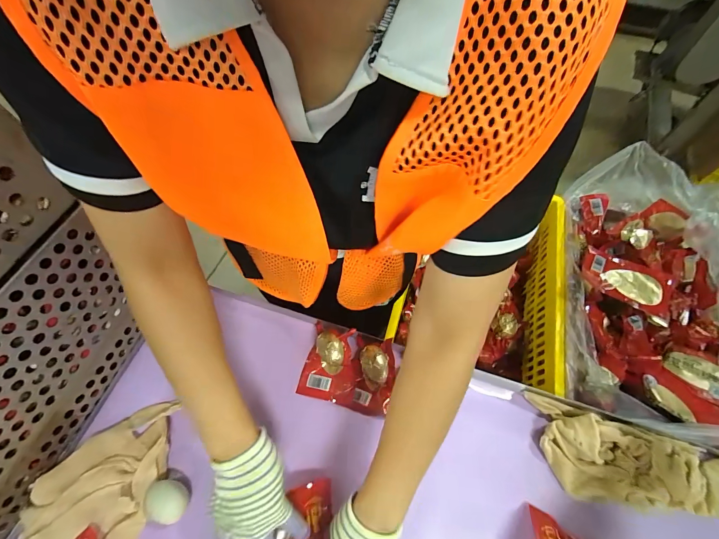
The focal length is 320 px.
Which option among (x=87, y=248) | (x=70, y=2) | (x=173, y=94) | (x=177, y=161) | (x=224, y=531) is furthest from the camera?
(x=87, y=248)

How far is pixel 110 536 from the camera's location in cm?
42.1

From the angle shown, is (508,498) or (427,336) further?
(508,498)

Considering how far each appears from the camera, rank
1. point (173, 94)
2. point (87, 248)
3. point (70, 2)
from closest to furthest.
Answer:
point (70, 2) → point (173, 94) → point (87, 248)

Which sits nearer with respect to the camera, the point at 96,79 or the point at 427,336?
the point at 96,79

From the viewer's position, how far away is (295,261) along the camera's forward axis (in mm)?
433

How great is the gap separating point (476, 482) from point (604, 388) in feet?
0.81

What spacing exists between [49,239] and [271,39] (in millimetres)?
366

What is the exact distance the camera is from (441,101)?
0.20m

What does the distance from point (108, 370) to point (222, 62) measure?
0.50 m

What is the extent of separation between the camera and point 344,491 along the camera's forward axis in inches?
17.34

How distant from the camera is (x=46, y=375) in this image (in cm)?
40.2

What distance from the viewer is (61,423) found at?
44.3 centimetres

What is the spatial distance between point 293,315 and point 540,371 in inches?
18.80

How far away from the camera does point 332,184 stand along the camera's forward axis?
25.6cm

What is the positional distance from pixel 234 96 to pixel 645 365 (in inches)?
27.84

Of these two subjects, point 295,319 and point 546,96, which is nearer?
point 546,96

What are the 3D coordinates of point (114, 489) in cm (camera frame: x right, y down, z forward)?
(-32.7, 29.4, 43.3)

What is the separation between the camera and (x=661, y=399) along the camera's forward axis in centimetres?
51.3

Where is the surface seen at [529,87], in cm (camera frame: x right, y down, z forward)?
(8.8, -9.5, 16.9)

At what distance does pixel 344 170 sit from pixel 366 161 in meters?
0.02

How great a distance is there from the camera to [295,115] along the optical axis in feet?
0.69

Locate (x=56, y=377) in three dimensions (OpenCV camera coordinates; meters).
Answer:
(-0.388, 0.138, 0.415)
